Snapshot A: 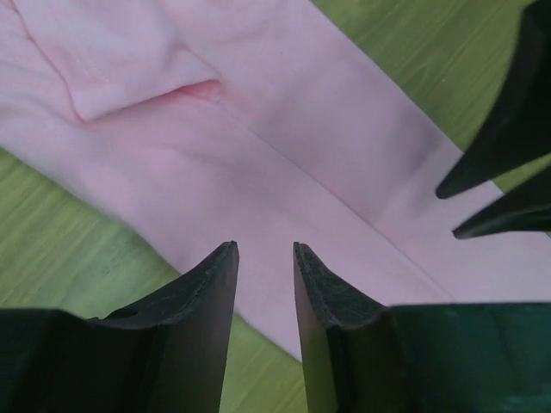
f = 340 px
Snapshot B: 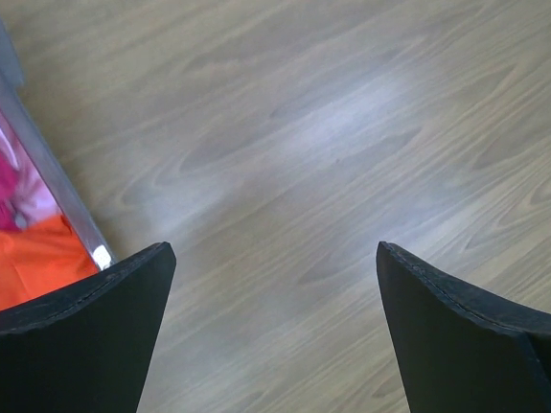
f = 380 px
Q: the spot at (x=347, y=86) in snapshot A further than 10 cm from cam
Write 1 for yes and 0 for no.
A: 1
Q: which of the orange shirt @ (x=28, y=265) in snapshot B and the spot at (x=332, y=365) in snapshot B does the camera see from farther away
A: The spot at (x=332, y=365) in snapshot B, it's more distant.
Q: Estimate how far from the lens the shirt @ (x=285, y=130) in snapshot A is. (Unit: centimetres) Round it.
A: The depth is 24 cm.
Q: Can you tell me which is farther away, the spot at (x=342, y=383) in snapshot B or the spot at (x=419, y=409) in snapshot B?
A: the spot at (x=342, y=383) in snapshot B
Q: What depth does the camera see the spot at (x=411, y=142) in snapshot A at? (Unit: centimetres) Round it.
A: I'd estimate 27 cm.
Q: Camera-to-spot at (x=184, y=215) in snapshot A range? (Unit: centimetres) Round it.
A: That's 23 cm.
